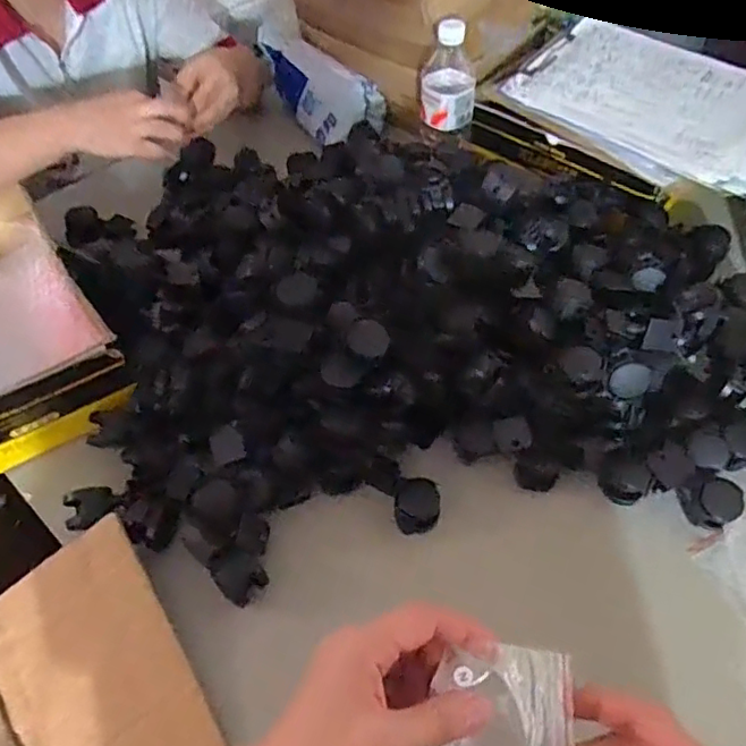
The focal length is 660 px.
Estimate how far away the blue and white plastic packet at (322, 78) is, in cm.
104.0
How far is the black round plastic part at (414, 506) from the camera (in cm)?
62.0
